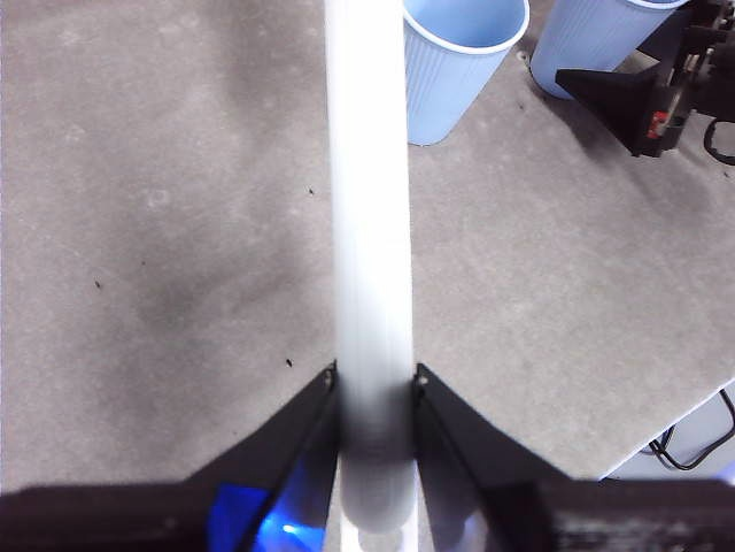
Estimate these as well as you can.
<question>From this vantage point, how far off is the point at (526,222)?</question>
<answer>Approximately 38.7 cm.</answer>
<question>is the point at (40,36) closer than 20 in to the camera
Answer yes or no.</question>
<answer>yes</answer>
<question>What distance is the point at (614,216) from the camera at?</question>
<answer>Somewhere near 40.3 cm.</answer>
